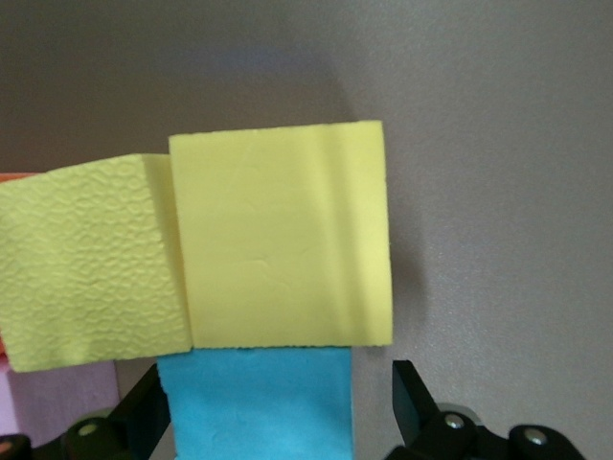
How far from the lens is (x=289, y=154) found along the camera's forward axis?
0.323 feet

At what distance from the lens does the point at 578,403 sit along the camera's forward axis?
16.6 cm

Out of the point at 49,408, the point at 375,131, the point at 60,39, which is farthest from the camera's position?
the point at 60,39

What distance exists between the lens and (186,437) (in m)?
0.115

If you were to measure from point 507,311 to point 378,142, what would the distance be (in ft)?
0.366

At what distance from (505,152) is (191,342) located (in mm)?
140

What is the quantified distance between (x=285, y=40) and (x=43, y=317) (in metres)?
0.133

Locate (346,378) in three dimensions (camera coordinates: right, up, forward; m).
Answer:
(0.011, -0.043, 0.108)

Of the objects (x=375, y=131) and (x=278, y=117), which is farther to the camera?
(x=278, y=117)

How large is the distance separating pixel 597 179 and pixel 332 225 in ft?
0.407

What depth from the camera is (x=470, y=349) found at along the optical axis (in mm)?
166

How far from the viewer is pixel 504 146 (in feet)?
0.497

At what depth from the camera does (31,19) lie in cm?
16.0

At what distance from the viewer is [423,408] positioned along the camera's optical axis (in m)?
0.114

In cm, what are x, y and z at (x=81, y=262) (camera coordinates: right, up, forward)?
(-6.5, -0.9, 10.5)

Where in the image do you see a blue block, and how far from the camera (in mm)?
[258,402], 111 mm

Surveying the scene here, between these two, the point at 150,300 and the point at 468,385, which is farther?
the point at 468,385

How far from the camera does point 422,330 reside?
0.166m

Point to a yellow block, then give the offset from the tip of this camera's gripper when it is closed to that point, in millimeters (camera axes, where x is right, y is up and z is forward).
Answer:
(283, 241), offset (4, 57, -62)
